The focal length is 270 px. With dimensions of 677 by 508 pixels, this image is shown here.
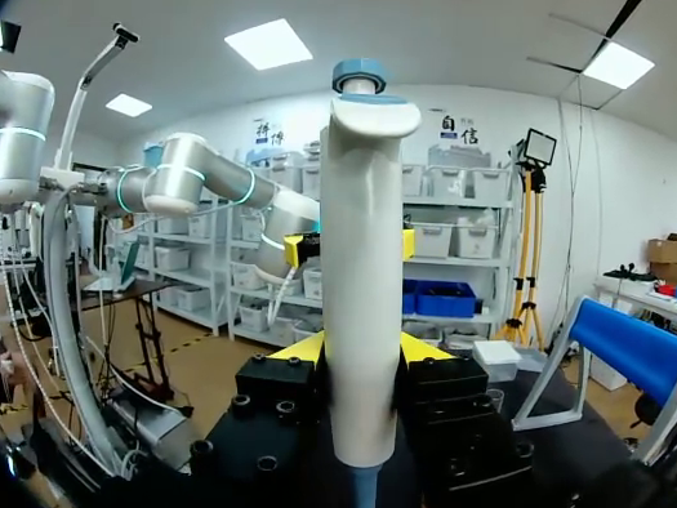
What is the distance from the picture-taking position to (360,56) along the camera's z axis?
190.7cm

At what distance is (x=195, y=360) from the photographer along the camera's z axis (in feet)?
6.293

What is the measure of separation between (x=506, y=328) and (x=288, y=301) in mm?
1692

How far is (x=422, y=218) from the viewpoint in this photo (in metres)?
2.201

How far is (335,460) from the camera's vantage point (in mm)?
343

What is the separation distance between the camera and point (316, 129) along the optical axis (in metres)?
2.596

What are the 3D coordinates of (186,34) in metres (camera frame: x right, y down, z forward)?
(-1.320, -1.740, 1.407)

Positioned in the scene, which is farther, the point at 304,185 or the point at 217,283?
the point at 217,283

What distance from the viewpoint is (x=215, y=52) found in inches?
69.32

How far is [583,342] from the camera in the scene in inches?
10.68

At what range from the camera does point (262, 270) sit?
49.1cm

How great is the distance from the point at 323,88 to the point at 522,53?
203.9 centimetres

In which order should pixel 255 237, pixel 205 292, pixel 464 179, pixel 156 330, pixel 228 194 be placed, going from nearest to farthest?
pixel 228 194, pixel 156 330, pixel 464 179, pixel 255 237, pixel 205 292

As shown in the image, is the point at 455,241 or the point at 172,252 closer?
the point at 455,241

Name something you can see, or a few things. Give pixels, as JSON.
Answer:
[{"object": "pipette", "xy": [361, 307]}]

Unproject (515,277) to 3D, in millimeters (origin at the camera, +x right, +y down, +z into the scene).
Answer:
(1186, 181, 1559)

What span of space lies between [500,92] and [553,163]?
0.891m

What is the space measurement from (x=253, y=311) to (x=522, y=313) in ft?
7.612
